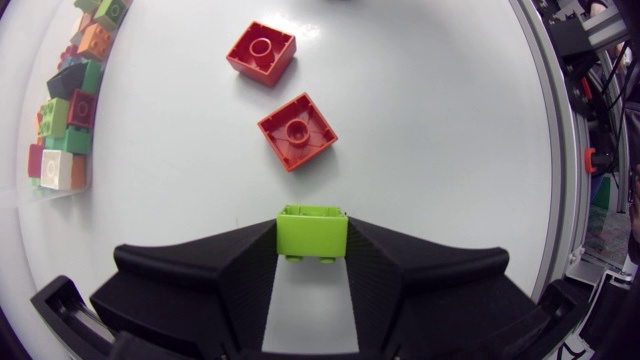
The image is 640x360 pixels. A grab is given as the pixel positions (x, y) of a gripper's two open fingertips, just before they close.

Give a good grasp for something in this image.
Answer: [[260, 161], [335, 111]]

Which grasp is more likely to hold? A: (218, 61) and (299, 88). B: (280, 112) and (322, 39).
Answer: A

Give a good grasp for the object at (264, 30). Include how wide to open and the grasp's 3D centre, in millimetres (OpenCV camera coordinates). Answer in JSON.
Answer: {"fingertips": [[227, 106], [304, 22]], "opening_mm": 80, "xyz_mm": [-29, -68, 137]}

